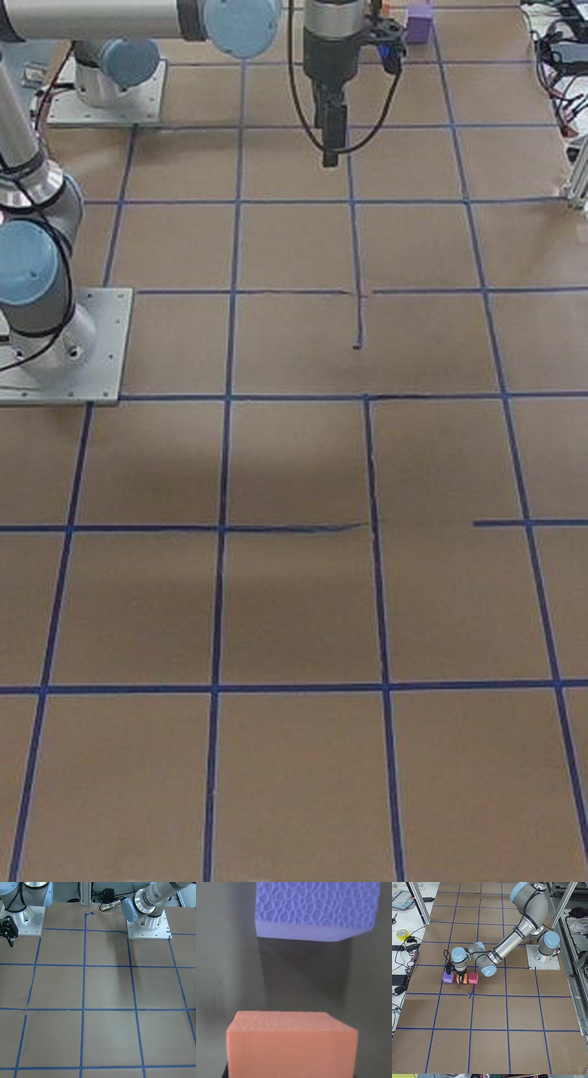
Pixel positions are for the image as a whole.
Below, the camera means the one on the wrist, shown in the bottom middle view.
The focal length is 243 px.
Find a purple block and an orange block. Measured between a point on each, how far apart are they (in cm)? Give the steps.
Purple block: pixel (317, 908), depth: about 11.6 cm
Orange block: pixel (292, 1069), depth: about 10.6 cm
Gap across the image: about 7.6 cm
Depth gap = 11.6 - 10.6 = 1.0 cm
Distance = sqrt(gap across the image^2 + depth gap^2) = sqrt(7.6^2 + 1.0^2) = 7.7 cm
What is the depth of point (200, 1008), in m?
0.188
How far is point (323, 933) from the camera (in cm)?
14.3
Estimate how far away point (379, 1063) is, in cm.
20.3
